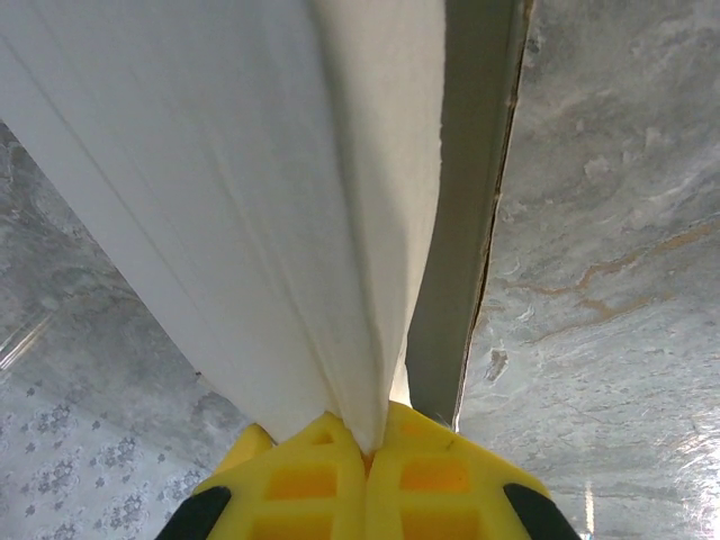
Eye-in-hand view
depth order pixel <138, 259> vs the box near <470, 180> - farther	pixel <138, 259>
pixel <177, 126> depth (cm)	11.0
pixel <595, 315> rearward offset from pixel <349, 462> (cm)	5.9
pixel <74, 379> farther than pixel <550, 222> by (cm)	40.9
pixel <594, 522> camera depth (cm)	25.4
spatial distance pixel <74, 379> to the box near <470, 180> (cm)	57.5
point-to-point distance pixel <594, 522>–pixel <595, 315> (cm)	19.5
